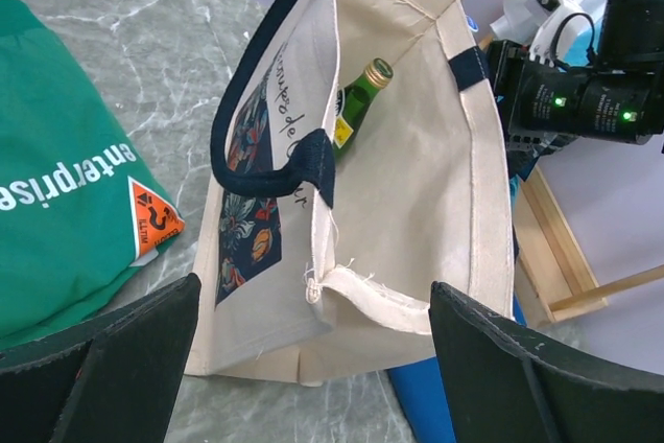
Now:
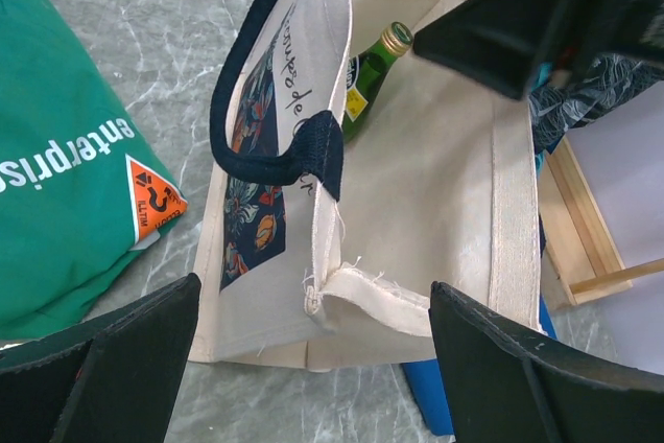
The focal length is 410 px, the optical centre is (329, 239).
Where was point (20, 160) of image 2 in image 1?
[29, 180]
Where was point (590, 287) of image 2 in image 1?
[568, 306]
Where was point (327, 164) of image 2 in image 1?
[322, 174]
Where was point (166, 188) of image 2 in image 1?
[165, 208]
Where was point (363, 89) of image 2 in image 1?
[349, 118]
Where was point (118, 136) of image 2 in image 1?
[121, 159]
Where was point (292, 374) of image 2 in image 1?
[285, 388]
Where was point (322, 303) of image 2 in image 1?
[321, 294]
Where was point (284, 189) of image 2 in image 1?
[279, 204]
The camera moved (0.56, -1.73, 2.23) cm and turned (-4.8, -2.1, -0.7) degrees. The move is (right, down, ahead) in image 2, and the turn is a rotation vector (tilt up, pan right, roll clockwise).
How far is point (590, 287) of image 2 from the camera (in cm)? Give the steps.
Match in image 1: (568, 306)
Lens distortion: small
Corrected for the turn = (568, 306) rotated by (4.8, 2.1, 0.7) degrees = (585, 275)
Parallax in y = 275 − 287 = -12 px
Pixels from centre = 275 − 239 = 36 px
Depth = (focal length × move down − pixels from centre × move ahead) / parallax = (410 × (-1.73) − 36 × 2.23) / (-12) = (-709.3 − 80.28) / (-12) = -789.58 / (-12) = 65.8 cm
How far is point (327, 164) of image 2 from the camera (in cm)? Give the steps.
Match in image 1: (322, 174)
Lens distortion: small
Corrected for the turn = (322, 174) rotated by (4.8, 2.1, 0.7) degrees = (338, 138)
Parallax in y = 138 − 164 = -26 px
Pixels from centre = 138 − 239 = -101 px
Depth = (focal length × move down − pixels from centre × move ahead) / parallax = (410 × (-1.73) − (-101) × 2.23) / (-26) = (-709.3 − (-225.23)) / (-26) = -484.07 / (-26) = 18.6 cm
